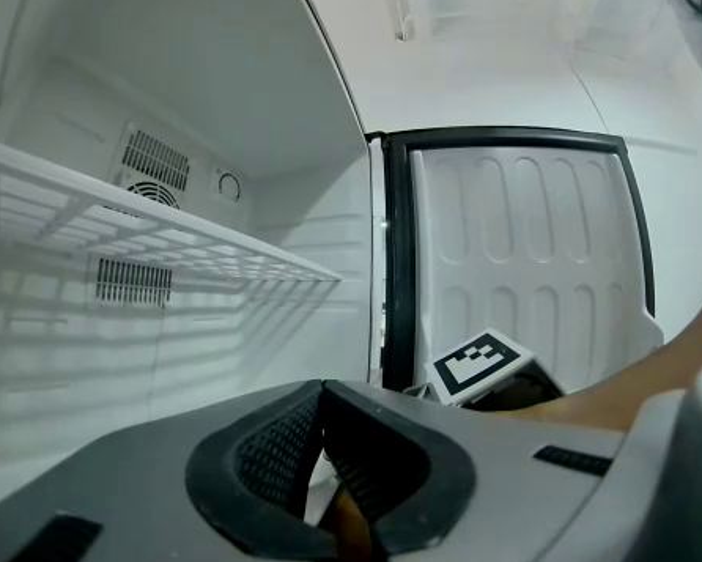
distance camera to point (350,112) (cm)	26.6
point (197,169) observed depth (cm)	26.6
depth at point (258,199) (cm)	36.7
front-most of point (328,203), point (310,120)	point (310,120)
